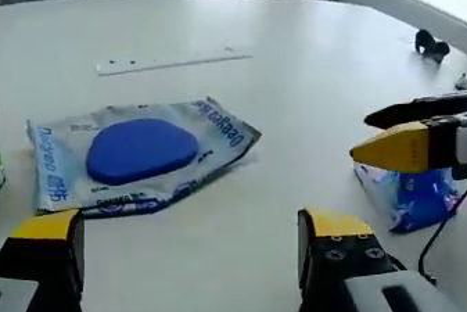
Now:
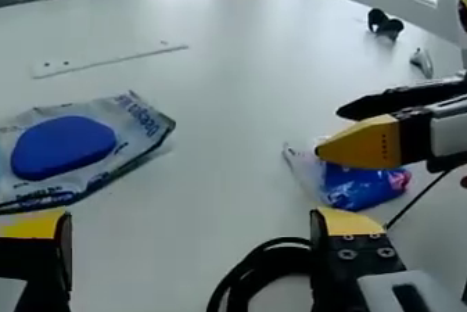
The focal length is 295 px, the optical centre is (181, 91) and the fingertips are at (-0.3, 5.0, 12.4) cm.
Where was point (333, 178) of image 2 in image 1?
[401, 196]
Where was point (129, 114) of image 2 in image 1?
[210, 121]
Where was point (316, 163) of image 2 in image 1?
[387, 181]
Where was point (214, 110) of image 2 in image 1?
[288, 123]
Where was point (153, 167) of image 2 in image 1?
[237, 177]
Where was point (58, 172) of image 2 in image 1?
[140, 178]
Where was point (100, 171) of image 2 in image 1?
[187, 179]
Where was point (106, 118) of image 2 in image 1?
[186, 123]
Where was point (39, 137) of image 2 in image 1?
[117, 139]
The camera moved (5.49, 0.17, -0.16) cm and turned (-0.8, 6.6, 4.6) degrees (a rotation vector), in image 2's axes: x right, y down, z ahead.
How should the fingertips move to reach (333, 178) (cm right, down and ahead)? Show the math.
Same point in image 1: (401, 196)
Lens distortion: too large to triangulate
Depth ≈ 25.2 cm
Right of the camera ≈ 14.9 cm
Down from the camera ≈ 8.5 cm
Offset = (right, down, depth) - fingertips = (14.9, 8.5, 25.2) - (-0.3, 5.0, 12.4) = (15.2, 3.5, 12.8) cm
Between the fingers? no
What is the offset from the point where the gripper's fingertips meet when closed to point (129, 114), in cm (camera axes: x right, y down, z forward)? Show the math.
Same point in image 1: (210, 121)
Lens distortion: small
With the camera's turn undone = (210, 121) rotated by (0.8, -6.6, -4.6) degrees = (178, 116)
Shift in x = 178 - 129 = 49 px
Pixels from centre = 178 - 181 = -3 px
Depth = (focal length * move right - pixels from centre * move ahead) / shift = (295 * 5.49 - (-3) * (-0.16)) / 49 = (1619.55 - 0.48) / 49 = 1619.07 / 49 = 33.0 cm
Right of the camera = (x - centre x) * depth / focal length = (129 - 181) * 33.0 / 295 = -5.8 cm
Down from the camera = (y - centre y) * depth / focal length = (114 - 91) * 33.0 / 295 = 2.6 cm
Offset = (right, down, depth) - fingertips = (-5.8, 2.6, 33.0) - (-0.3, 5.0, 12.4) = (-5.5, -2.4, 20.6) cm
Between the fingers? no
